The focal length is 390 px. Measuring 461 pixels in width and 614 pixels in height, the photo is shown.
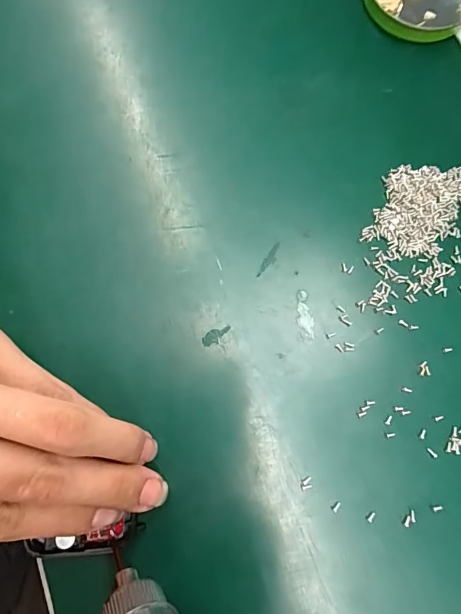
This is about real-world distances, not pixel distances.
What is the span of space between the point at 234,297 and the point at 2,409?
10.6cm

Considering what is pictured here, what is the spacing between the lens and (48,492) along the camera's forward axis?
0.426 ft

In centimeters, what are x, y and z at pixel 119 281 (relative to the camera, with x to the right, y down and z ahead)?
(-5.5, -1.3, 18.9)

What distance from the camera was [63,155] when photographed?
19.8 centimetres

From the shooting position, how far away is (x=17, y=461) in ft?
0.408

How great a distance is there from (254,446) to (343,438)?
0.040m

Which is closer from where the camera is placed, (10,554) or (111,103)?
(111,103)

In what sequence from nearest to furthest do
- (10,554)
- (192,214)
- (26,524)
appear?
(26,524) → (192,214) → (10,554)

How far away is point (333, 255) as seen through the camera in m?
0.193

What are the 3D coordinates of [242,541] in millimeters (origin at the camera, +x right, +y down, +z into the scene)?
(5, 98, 168)

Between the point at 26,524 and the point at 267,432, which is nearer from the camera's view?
the point at 26,524

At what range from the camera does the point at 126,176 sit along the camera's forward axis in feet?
0.648

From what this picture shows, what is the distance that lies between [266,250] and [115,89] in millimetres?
123

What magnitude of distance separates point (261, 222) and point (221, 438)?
107 millimetres

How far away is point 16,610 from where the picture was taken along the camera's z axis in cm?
27.4

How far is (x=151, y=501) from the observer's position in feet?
0.520

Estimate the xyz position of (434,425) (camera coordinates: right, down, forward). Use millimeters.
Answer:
(91, 53, 179)

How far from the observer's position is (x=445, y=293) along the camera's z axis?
19.1 cm

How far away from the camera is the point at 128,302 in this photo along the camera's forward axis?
186 mm

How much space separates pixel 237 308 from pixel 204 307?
0.016 m

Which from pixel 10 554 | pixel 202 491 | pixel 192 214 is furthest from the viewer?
pixel 10 554

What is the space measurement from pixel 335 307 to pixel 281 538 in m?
0.103

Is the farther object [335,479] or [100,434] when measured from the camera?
[335,479]
